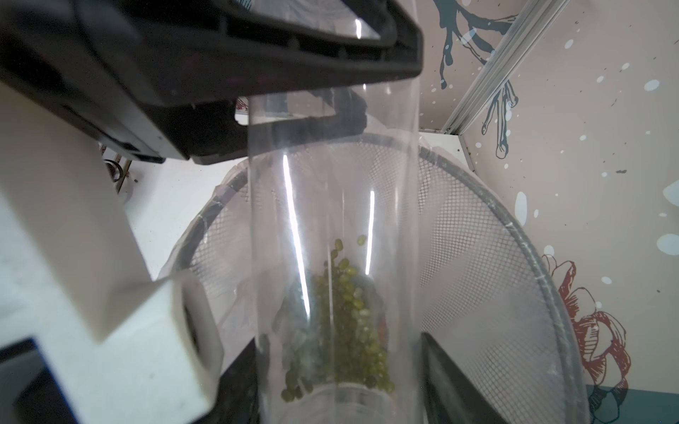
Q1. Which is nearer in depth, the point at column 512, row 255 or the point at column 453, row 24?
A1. The point at column 512, row 255.

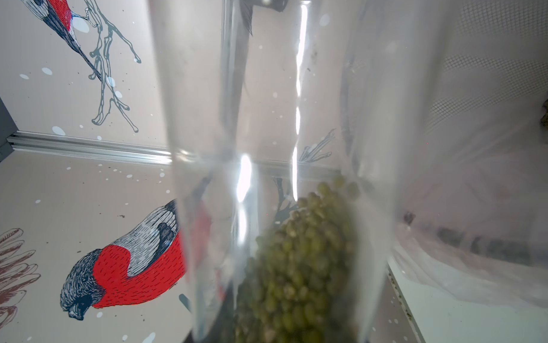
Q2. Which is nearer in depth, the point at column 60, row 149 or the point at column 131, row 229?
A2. The point at column 131, row 229.

